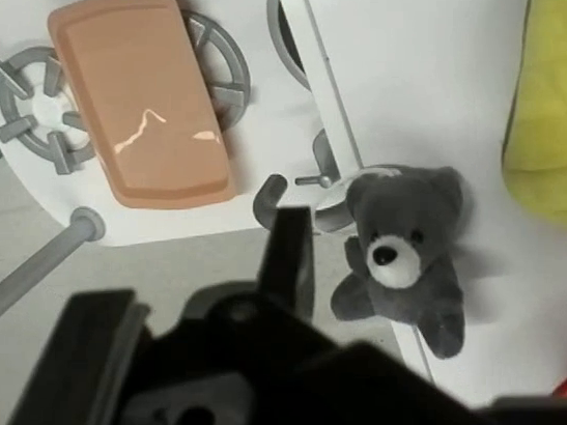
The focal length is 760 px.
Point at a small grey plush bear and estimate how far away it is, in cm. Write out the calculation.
Location: (402, 200)
Endpoints: (397, 166), (397, 321)
Size in the image = 321 - 166 = 155 px
Actual size ≈ 5.7 cm
Depth = focal length * actual size / size in the image = 760 * 5.7 / 155 = 27.9 cm
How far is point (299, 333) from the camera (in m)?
0.111
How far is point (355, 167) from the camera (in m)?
0.289
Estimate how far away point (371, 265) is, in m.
0.258
